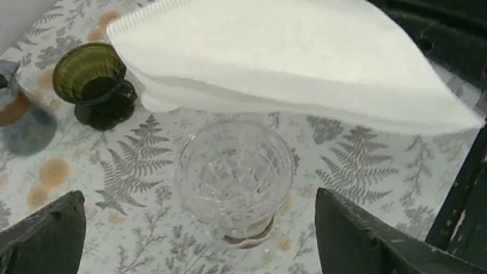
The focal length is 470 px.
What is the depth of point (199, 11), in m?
0.208
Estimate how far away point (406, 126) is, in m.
0.183
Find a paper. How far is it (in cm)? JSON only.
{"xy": [247, 42], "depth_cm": 19.8}
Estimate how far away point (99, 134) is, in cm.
69.3
